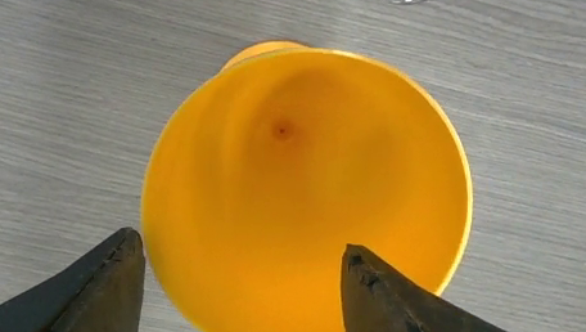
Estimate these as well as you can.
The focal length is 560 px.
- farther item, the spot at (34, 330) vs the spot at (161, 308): The spot at (161, 308)
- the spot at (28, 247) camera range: 0.305 m
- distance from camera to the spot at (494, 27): 0.299 m
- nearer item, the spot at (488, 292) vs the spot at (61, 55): The spot at (61, 55)
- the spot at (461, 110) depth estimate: 0.308 m
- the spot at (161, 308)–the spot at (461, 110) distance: 0.204 m
